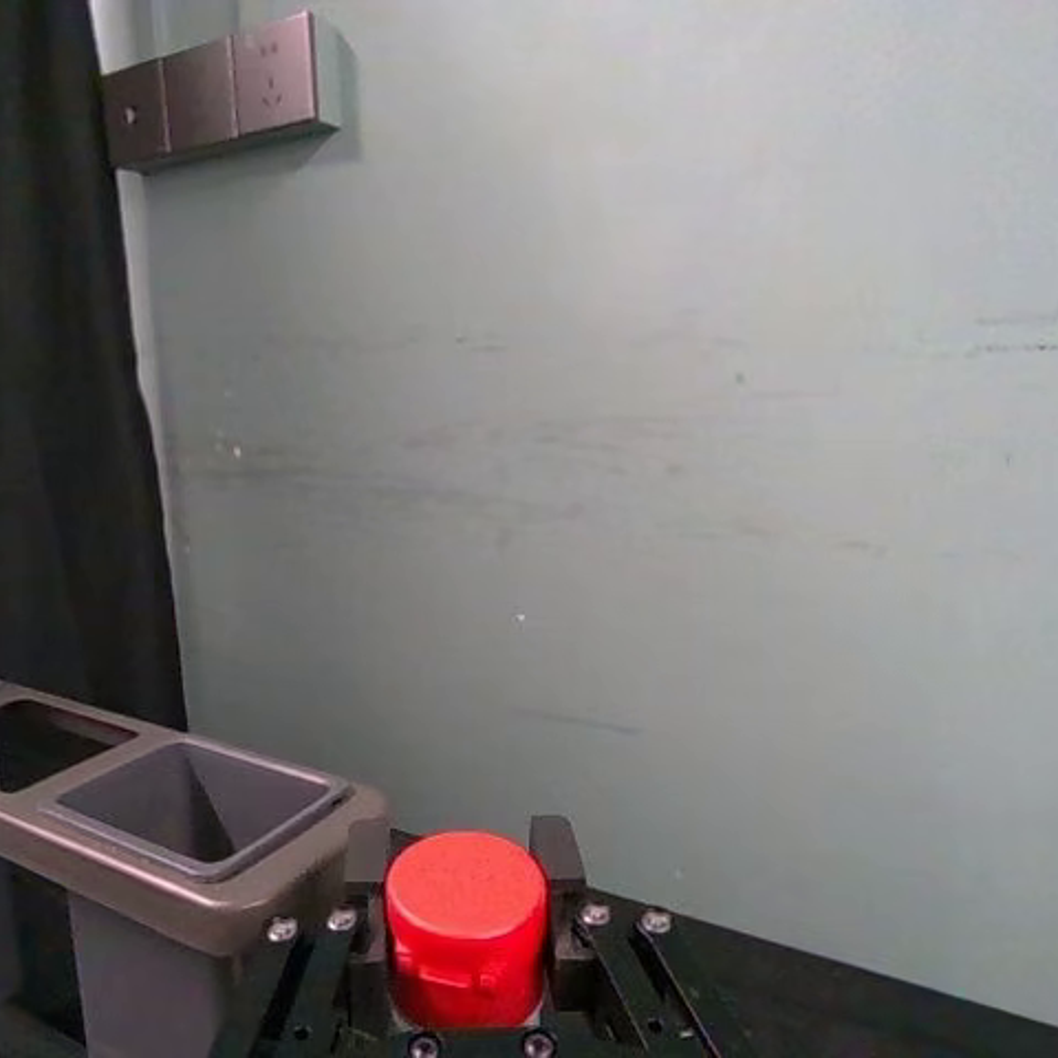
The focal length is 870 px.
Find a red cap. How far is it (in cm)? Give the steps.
Location: (466, 913)
Opposite edges: (386, 931), (547, 931)
Apparent size = 547 - 386 = 161 px
Actual size ≈ 2.6 cm
Distance = focal length * actual size / apparent size = 870 * 2.6 / 161 = 14.0 cm
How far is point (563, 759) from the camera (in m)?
0.78
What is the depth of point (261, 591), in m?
0.93
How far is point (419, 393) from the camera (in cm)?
78.1
